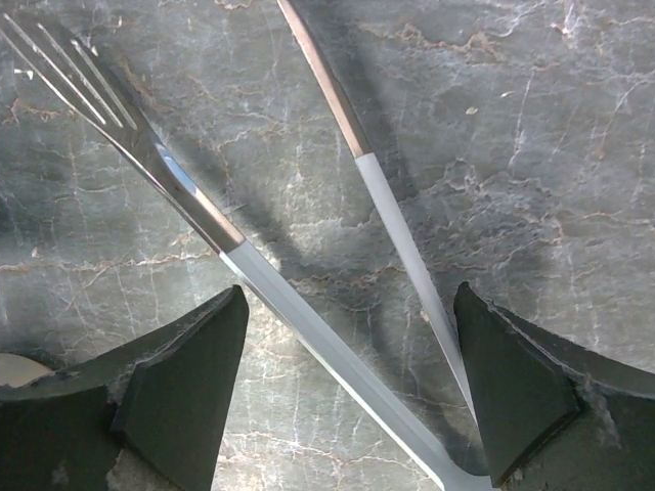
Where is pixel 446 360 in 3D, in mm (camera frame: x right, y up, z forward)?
(45, -43, 163)

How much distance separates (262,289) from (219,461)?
0.084m

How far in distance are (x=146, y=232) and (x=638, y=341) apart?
0.189 meters

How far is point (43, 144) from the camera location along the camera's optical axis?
19.1cm

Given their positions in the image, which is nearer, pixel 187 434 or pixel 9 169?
pixel 187 434

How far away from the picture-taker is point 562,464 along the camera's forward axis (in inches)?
2.87

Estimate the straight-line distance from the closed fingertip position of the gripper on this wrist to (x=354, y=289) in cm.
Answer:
1.9

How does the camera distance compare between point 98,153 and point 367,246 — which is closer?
point 367,246

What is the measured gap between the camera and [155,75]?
175mm

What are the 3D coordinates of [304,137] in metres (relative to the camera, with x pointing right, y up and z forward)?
(-0.008, 0.040, 0.164)

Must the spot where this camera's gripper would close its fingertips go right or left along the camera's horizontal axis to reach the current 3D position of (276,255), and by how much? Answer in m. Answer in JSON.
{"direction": "left", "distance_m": 0.027}

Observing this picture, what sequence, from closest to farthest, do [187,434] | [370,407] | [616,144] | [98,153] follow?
[187,434]
[616,144]
[370,407]
[98,153]

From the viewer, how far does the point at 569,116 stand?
14.2 cm

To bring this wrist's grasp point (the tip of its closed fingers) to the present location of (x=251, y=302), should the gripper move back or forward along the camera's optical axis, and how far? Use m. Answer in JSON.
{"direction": "forward", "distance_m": 0.029}

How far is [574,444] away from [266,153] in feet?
0.444

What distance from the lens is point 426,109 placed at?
0.153m

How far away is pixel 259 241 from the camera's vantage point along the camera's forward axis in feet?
0.571

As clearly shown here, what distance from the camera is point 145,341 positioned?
10.1 centimetres

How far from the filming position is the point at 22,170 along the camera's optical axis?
0.639 feet

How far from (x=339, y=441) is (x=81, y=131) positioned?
16.4cm

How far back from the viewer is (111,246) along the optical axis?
0.190 m

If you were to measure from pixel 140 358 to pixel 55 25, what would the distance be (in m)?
0.160

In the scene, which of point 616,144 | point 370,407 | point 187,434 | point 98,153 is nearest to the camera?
point 187,434

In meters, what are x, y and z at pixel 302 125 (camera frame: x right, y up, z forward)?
(-0.009, 0.044, 0.164)

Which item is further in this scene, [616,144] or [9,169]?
[9,169]

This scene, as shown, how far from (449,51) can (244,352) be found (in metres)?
0.137

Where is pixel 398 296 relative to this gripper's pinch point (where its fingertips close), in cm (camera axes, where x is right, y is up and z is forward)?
(1.9, -0.2, 1.5)
